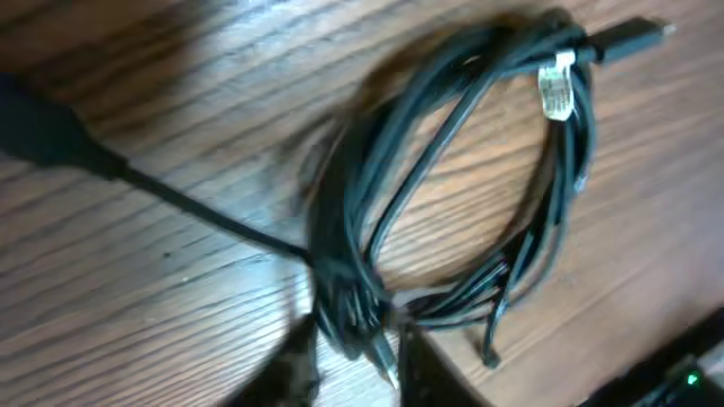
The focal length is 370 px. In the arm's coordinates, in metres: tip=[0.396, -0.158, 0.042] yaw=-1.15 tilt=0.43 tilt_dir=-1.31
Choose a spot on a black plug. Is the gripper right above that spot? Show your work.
Black plug: at (46, 139)
Where the gripper would land: (307, 239)
Offset right in the image ≈ -0.061 m
Offset up in the image ≈ 0.046 m
Image right, in the arm's axes = (cos(yaw), sin(yaw)) = (cos(-1.15), sin(-1.15)) = (0.408, -0.913)
Image up, in the arm's axes = (-sin(yaw), cos(yaw)) = (0.913, 0.408)
Move = offset right × image right + offset up × image up = -0.061 × (0.408, -0.913) + 0.046 × (0.913, 0.408) = (0.017, 0.074) m
Goal = tip + move = (0.396, -0.158) + (0.017, 0.074) = (0.413, -0.084) m
Distance to move = √(0.017² + 0.074²) = 0.076 m
Lined up (within 0.02 m)? 0.076 ≥ 0.02, so no
